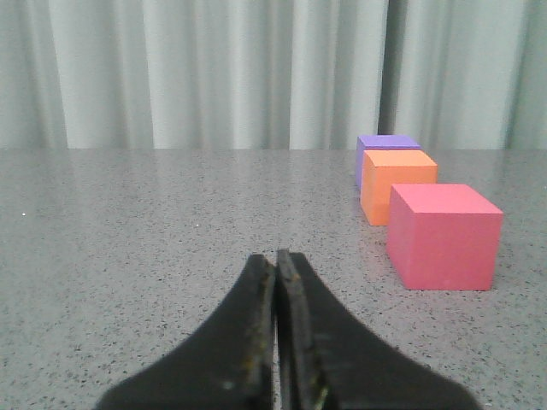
**Question:** For this photo, is the surface at (x=203, y=236) or the surface at (x=355, y=132) closer to the camera?
**Answer:** The surface at (x=203, y=236).

**Question:** By how much does the camera's distance to the surface at (x=241, y=239) exceed its distance to the surface at (x=259, y=299) in centimeters? Don't use digits.
**Answer:** Twenty-nine centimetres.

**Question:** How far is the surface at (x=355, y=132) to the surface at (x=402, y=79) in centimeters? Don't use digits.
**Answer:** Eleven centimetres.

**Question:** Which has the lower depth value, the surface at (x=85, y=295) or the surface at (x=235, y=301)?
**Answer:** The surface at (x=235, y=301).

**Question:** Depth reading at the surface at (x=402, y=79) in centimeters? Don't use digits.
**Answer:** Sixty-nine centimetres.

**Question:** Please compute the straight-line distance between the surface at (x=203, y=236) and the surface at (x=259, y=299). Answer in centimeters. Don't use digits.
**Answer:** Thirty-one centimetres.

